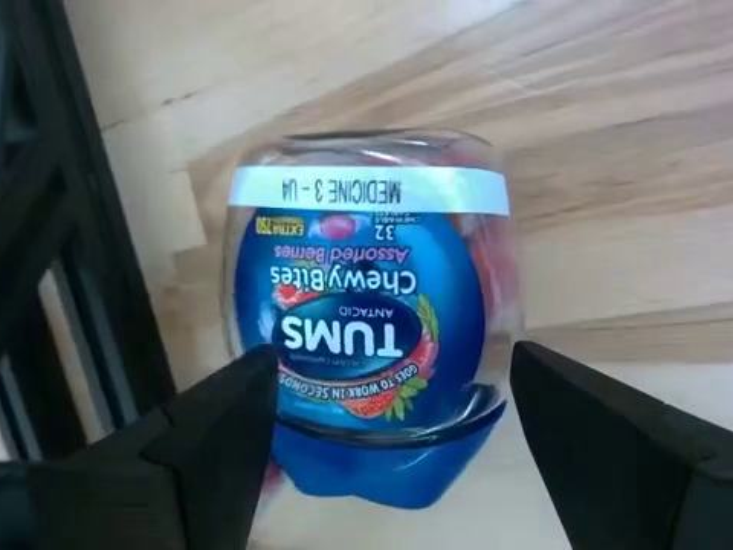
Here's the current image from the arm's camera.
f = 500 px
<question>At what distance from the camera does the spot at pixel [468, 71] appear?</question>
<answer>13.1 centimeters</answer>
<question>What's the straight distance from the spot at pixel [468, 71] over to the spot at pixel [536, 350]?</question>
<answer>7.5 centimeters</answer>
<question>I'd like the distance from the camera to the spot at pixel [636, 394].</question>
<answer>7.9 centimeters</answer>
